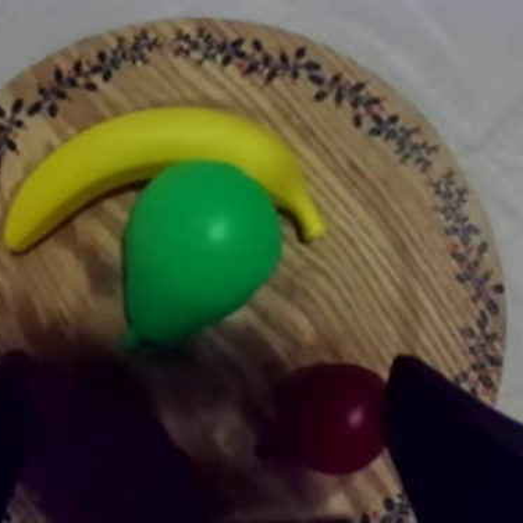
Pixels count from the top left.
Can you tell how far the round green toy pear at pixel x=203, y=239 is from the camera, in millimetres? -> 213 mm
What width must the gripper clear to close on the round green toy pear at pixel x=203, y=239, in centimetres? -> 6.5 cm
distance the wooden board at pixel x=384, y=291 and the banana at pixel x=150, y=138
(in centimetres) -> 14.0 cm
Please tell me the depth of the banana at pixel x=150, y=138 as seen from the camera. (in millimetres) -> 252 mm
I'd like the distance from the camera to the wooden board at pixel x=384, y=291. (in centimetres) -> 26.5 cm
